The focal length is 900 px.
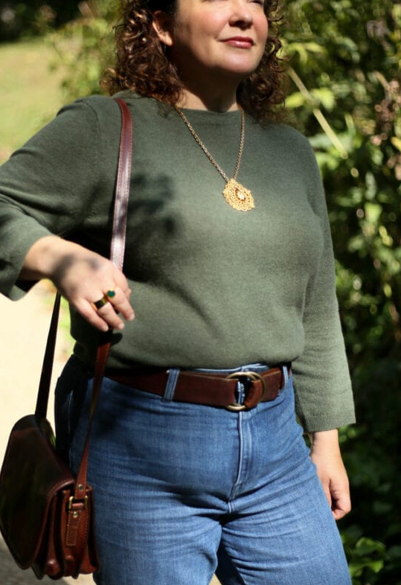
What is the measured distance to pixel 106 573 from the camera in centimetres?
175

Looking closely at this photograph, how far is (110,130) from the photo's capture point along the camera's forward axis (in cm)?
172

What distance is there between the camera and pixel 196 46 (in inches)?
72.5

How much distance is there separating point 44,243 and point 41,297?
5.01 meters

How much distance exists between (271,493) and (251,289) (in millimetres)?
410

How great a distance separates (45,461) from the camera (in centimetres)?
176

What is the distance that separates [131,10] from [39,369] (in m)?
3.52

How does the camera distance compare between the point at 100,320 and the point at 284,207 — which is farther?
the point at 284,207

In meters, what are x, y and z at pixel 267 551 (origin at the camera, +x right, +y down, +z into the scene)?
(0.13, 0.51, 1.79)

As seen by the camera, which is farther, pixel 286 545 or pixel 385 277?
pixel 385 277

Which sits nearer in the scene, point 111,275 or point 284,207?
point 111,275

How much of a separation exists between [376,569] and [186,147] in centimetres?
189

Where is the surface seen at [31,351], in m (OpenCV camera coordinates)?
(-1.02, 0.36, 5.45)

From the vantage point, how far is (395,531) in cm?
340

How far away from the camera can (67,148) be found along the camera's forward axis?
1.68 metres

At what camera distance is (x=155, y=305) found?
5.60 ft

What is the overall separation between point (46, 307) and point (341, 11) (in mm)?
3001

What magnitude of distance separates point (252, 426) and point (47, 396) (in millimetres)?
488

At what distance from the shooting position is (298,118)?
486 cm

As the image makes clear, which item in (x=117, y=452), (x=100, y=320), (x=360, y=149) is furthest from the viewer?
(x=360, y=149)

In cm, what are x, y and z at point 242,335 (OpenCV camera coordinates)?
(8, 8, 173)

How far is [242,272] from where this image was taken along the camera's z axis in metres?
1.75

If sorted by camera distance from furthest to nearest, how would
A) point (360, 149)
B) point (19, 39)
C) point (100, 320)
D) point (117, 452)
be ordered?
point (19, 39), point (360, 149), point (117, 452), point (100, 320)
